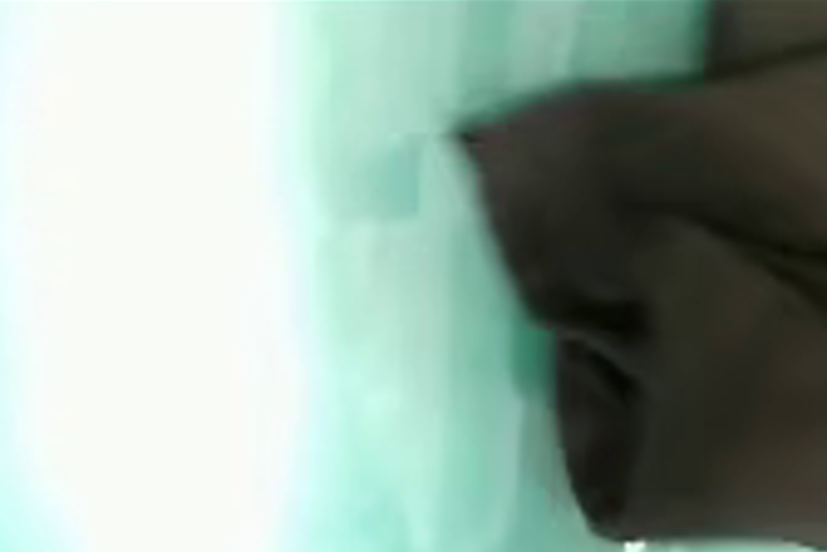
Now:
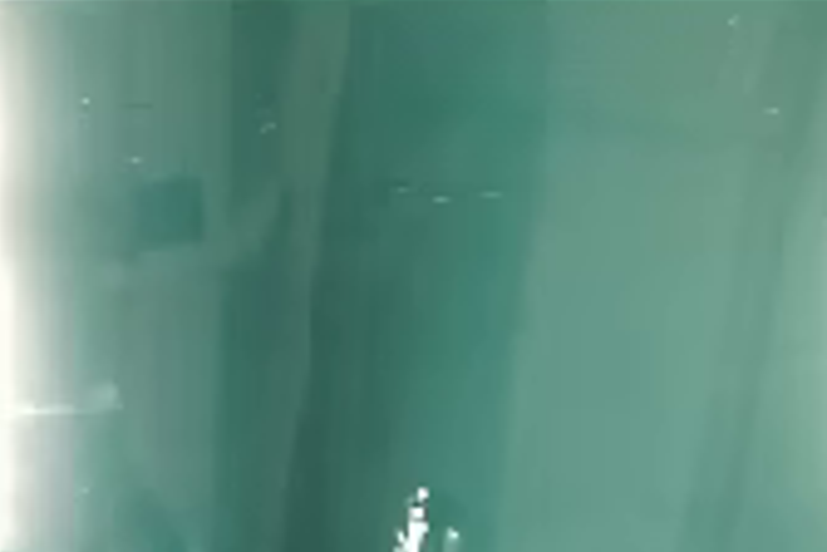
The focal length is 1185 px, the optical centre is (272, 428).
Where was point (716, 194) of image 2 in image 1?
out of view
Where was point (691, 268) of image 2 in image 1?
out of view
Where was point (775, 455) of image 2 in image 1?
out of view
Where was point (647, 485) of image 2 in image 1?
out of view
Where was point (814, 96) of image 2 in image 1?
out of view
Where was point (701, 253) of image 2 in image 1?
out of view
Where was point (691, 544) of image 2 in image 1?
out of view
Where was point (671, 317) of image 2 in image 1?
out of view
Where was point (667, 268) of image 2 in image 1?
out of view
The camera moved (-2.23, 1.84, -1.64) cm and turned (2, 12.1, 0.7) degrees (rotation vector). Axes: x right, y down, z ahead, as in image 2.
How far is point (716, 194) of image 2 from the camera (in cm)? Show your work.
In image 1: out of view, so can't triangulate
Depth ≈ 42.1 cm
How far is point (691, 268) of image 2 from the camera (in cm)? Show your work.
In image 1: out of view, so can't triangulate
Depth ≈ 42.8 cm
